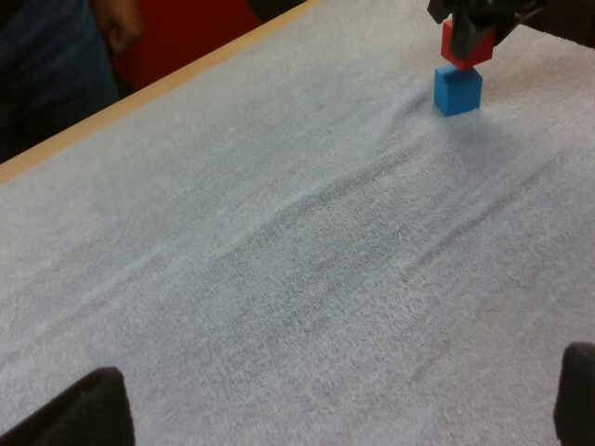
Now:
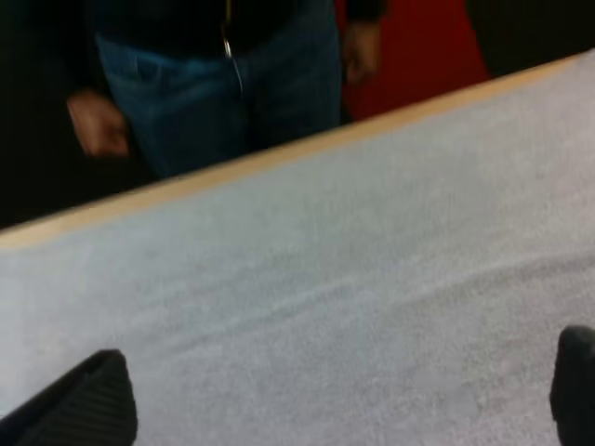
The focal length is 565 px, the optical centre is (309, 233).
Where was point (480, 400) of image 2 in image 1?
[306, 325]
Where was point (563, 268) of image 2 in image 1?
[356, 183]
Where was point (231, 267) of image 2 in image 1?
[25, 273]
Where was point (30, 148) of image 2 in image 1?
out of view
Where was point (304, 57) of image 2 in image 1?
[55, 31]
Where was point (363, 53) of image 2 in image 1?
[121, 17]
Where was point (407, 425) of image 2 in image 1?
[244, 371]
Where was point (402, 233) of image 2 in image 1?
[203, 190]
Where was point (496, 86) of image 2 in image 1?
[265, 29]
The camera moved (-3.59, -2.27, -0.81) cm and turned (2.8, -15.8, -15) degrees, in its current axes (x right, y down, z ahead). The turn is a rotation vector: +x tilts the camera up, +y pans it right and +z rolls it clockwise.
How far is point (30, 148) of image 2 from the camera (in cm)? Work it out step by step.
Same point in image 1: out of view, so can't triangulate
Depth ≈ 108.2 cm
